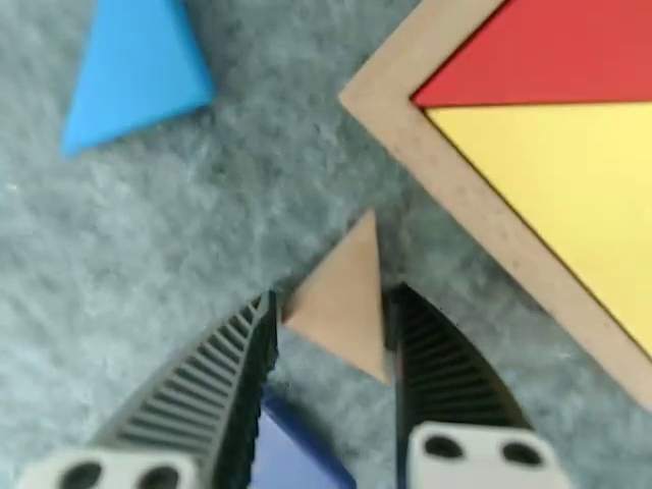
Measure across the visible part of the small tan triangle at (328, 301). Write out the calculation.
Real size ≈ 2.4 cm
Endpoints: (288, 305), (381, 296)
Size in the image = √((381 − 288)² + (305 − 296)²) = 93 px
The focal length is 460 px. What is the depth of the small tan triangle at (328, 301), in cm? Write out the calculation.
Depth = focal length × real size ÷ size in the image = 460 × 2.4 ÷ 93 = 11.9 cm
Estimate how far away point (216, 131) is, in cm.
10.4
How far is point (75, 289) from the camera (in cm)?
11.9
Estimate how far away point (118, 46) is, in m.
0.087
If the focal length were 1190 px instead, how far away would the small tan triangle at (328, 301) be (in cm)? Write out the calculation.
Depth = focal length × real size ÷ size in the image = 1190 × 2.4 ÷ 93 = 30.7 cm
